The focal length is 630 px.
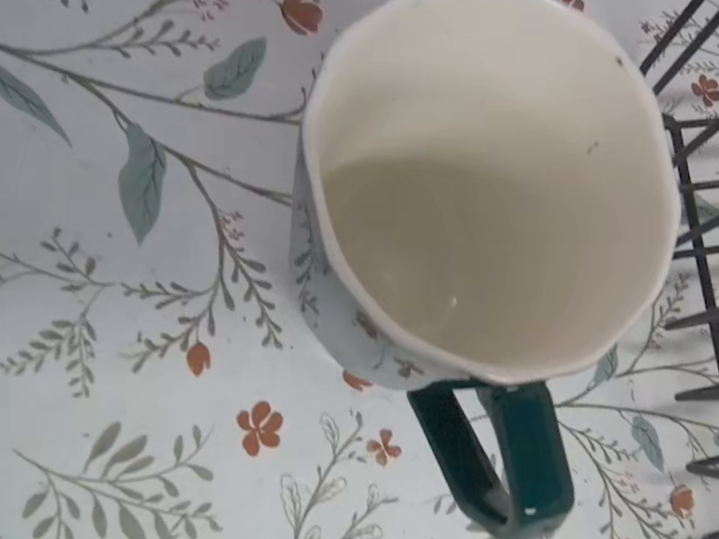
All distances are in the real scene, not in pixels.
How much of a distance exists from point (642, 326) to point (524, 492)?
0.501 ft

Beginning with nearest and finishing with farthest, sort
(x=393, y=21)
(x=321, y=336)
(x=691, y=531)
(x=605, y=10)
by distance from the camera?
(x=393, y=21)
(x=321, y=336)
(x=691, y=531)
(x=605, y=10)

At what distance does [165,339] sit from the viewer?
8.80 inches

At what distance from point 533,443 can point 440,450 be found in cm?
5.5

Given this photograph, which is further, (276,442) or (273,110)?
(273,110)

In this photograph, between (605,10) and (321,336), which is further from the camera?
(605,10)

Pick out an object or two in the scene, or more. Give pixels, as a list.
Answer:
- dark teal mug (491, 183)

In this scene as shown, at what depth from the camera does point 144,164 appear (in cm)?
23.7

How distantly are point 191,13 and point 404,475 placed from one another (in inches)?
7.08

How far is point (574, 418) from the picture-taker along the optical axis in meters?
0.243

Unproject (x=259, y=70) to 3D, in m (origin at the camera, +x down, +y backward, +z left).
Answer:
(-0.069, -0.253, 0.037)

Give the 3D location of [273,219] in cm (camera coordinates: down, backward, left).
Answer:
(-1.6, -24.0, 3.1)

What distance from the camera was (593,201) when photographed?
0.513 feet

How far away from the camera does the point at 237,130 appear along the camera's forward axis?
24.6 centimetres

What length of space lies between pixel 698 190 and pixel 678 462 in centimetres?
10.6

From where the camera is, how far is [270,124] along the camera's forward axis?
9.78 inches

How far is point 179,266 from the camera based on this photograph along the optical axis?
230mm

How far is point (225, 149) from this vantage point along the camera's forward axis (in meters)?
0.243
